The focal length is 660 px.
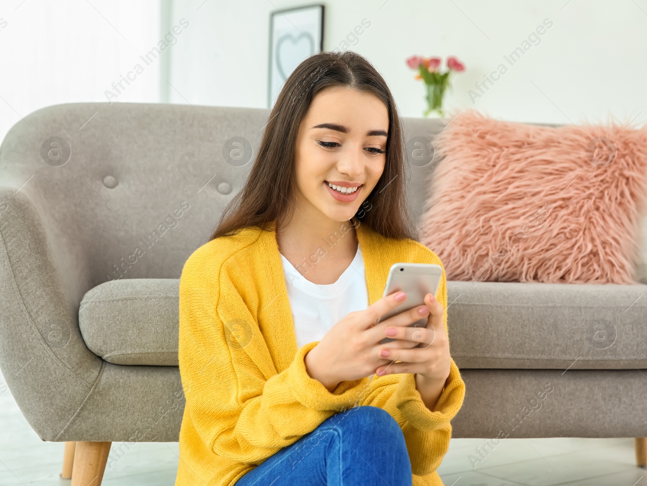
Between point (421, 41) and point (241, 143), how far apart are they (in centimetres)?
211

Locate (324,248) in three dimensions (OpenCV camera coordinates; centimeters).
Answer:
(0, 1, 108)

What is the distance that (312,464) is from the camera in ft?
2.52

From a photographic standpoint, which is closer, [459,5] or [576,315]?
[576,315]

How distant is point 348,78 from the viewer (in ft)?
3.29

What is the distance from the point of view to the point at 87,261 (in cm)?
159

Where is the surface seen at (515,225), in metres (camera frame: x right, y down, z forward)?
(0.48, -0.04, 1.65)

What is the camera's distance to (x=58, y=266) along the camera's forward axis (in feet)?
4.20

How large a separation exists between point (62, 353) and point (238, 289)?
46cm

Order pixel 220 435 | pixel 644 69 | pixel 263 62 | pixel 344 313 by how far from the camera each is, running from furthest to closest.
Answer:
1. pixel 263 62
2. pixel 644 69
3. pixel 344 313
4. pixel 220 435

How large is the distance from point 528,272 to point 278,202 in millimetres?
826

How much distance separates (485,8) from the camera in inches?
130

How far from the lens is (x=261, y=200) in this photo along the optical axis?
1045mm

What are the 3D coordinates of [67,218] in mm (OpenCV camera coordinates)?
(-620, -58, 1594)

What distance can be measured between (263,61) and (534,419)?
3.53 m

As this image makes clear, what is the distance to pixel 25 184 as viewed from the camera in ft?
4.91

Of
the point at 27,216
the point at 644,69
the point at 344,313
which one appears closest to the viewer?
the point at 344,313

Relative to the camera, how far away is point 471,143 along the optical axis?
179cm

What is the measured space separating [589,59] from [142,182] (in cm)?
216

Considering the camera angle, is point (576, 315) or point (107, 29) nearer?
point (576, 315)

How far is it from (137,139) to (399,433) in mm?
1255

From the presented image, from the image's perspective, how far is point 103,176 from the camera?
1.72 meters

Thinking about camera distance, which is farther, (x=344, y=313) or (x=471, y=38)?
(x=471, y=38)
